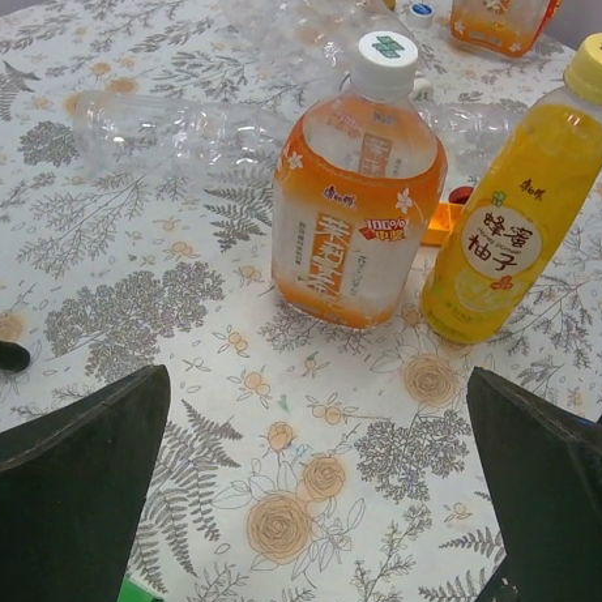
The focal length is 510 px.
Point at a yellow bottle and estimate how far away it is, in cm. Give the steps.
Pixel: (519, 216)
Endpoints: (495, 160), (576, 214)
Size in pixels = sqrt((576 - 495)^2 + (214 - 160)^2) = 97 px
Real size ≈ 5.3 cm
Depth = focal length * real size / size in pixels = 510 * 5.3 / 97 = 27.9 cm
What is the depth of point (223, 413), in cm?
34.7
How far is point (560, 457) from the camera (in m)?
0.092
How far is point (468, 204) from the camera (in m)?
0.315
